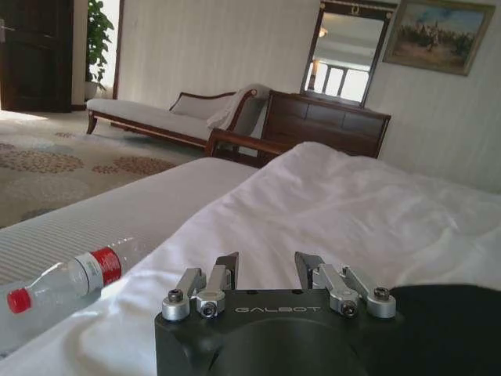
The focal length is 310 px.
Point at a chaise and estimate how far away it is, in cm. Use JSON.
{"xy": [190, 121], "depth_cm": 322.7}
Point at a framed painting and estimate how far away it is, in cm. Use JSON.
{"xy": [437, 34], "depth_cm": 287.6}
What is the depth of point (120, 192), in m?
0.961
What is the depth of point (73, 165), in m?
2.326
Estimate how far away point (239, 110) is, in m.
2.836
